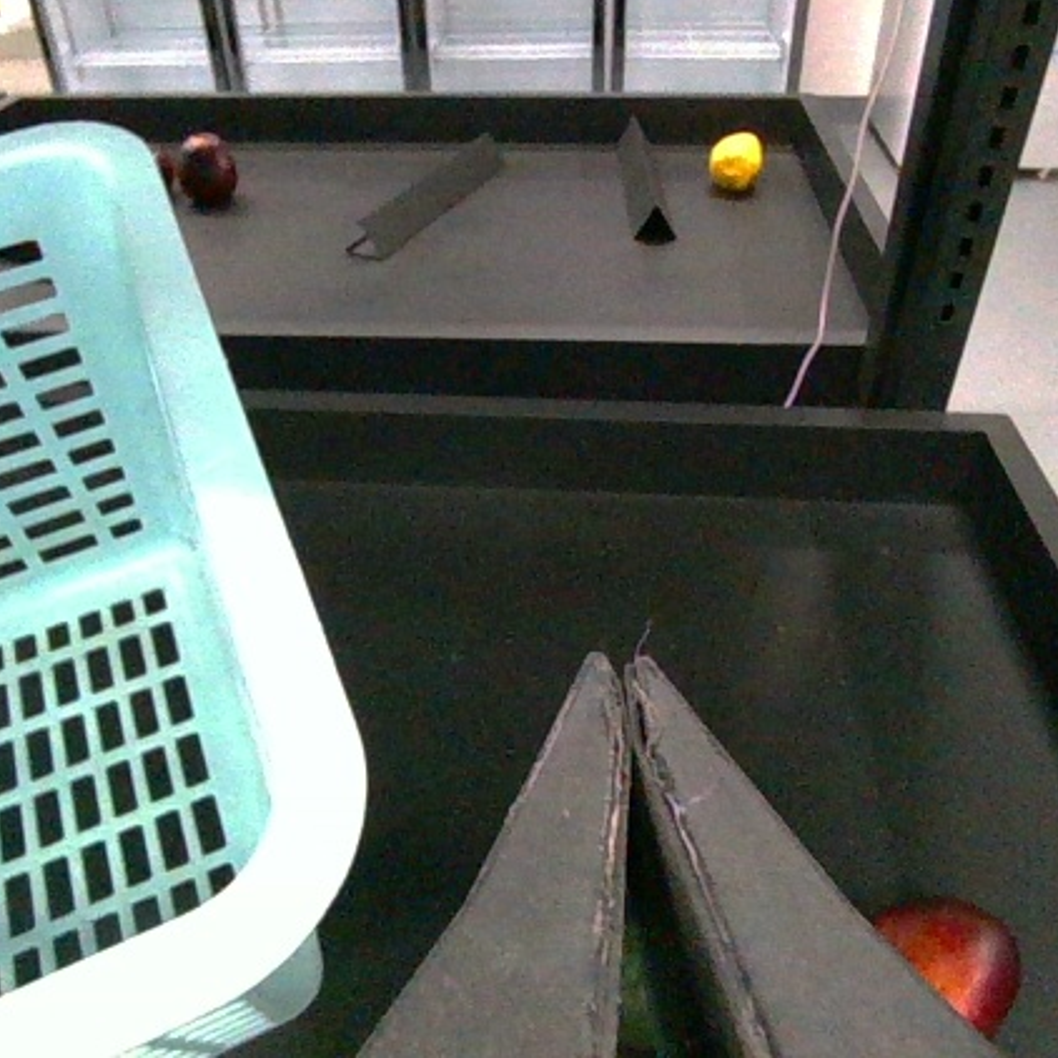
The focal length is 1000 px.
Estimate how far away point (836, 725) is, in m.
0.61
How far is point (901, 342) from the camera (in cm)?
76.8
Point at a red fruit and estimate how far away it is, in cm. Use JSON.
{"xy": [956, 958], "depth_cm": 44.8}
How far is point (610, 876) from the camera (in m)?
0.07
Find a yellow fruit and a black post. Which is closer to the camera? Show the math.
Yellow fruit: at (733, 161), depth ~ 130.7 cm
Black post: at (976, 129), depth ~ 64.6 cm
Comparison: 64.6 < 130.7
Closer to the camera: black post
